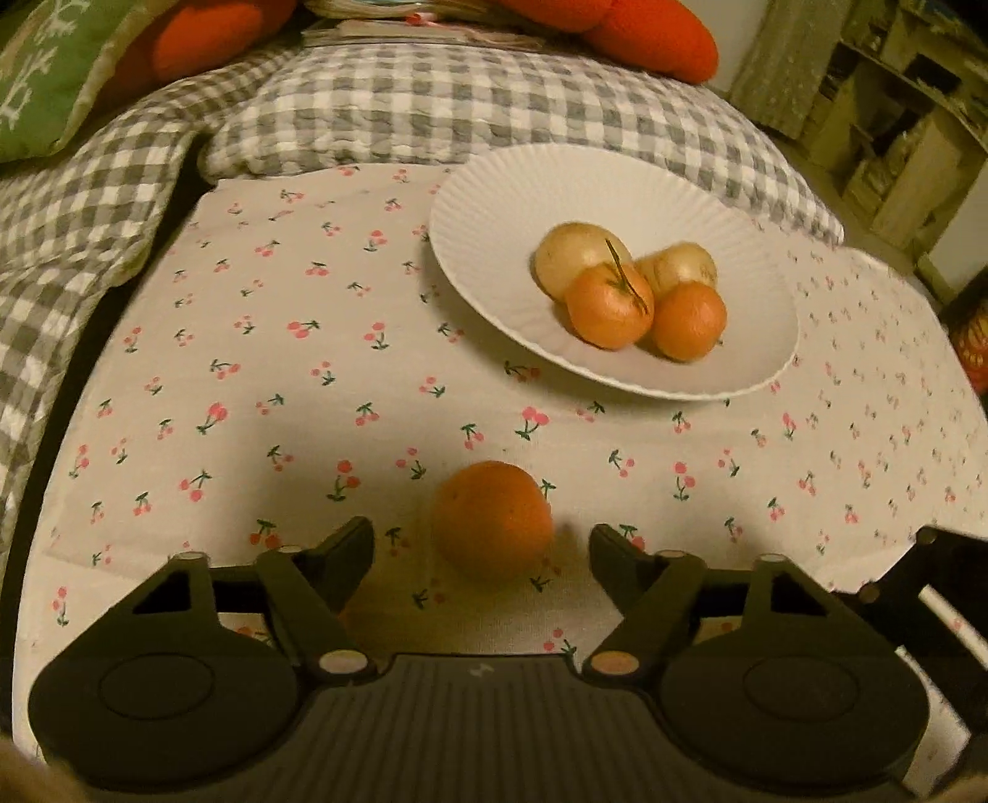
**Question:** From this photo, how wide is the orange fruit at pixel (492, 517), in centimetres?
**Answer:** 3.7cm

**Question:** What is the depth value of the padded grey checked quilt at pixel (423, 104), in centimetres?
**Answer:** 28.1cm

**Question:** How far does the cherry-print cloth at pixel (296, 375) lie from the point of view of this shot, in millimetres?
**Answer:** 210mm

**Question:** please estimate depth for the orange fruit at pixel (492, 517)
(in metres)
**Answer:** 0.132m

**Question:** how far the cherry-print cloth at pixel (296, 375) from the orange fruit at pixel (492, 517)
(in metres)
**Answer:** 0.131m

